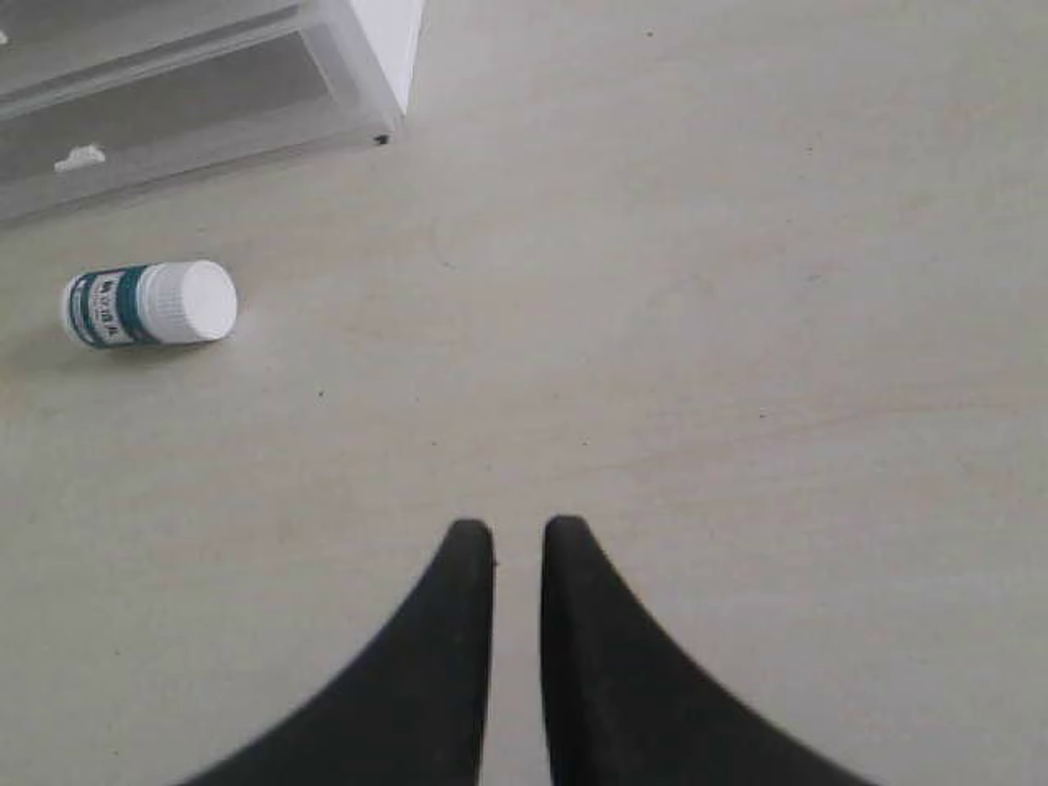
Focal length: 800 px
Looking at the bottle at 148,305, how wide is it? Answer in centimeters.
approximately 3.6 centimeters
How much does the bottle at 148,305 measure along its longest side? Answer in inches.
approximately 3.0 inches
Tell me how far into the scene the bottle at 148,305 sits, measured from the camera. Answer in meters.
approximately 0.354 meters
